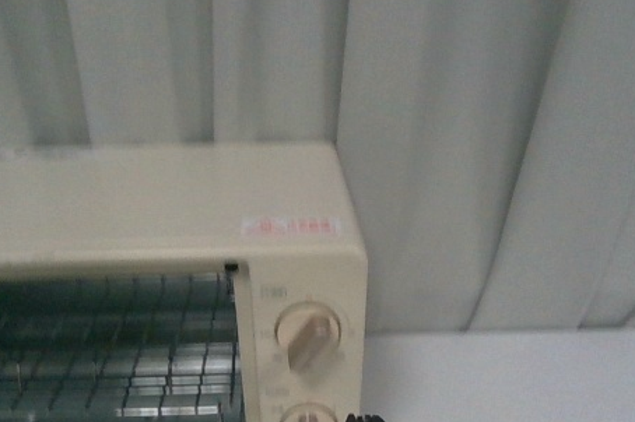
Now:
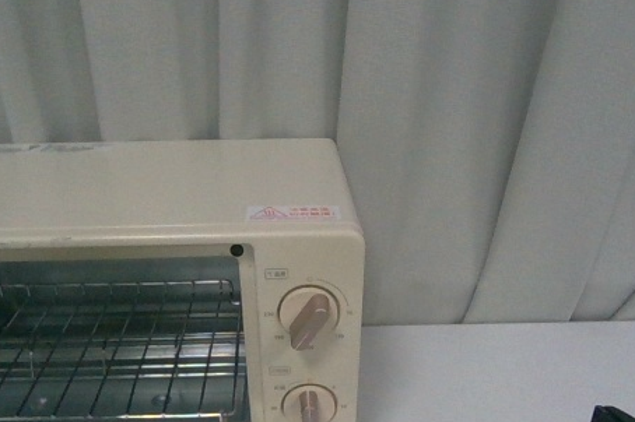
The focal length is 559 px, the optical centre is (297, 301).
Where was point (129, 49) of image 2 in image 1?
[118, 49]
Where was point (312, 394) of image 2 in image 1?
[312, 418]
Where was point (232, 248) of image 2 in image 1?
[227, 264]
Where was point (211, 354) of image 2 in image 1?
[206, 365]
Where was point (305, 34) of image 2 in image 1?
[304, 33]
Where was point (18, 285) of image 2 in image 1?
[6, 294]
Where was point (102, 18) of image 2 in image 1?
[90, 16]
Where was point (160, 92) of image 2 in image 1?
[151, 94]
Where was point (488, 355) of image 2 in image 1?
[494, 366]
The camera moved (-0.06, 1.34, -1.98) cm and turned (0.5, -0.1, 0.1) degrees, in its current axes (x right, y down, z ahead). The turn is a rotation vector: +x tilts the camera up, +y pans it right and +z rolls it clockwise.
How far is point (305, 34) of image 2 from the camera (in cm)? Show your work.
Same point in image 1: (304, 33)
Lens distortion: small
Corrected for the turn = (304, 33) rotated by (-0.5, 0.1, -0.1) degrees = (304, 39)
Disparity in y = 39 - 34 = 5 px, too small to triangulate
Estimated depth ≈ 43.2 cm
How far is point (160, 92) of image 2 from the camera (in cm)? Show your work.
Same point in image 1: (151, 94)
Lens distortion: small
Corrected for the turn = (151, 94) rotated by (-0.5, 0.1, -0.1) degrees = (152, 100)
Disparity in x = 152 - 160 = -8 px, too small to triangulate
Estimated depth ≈ 44.6 cm
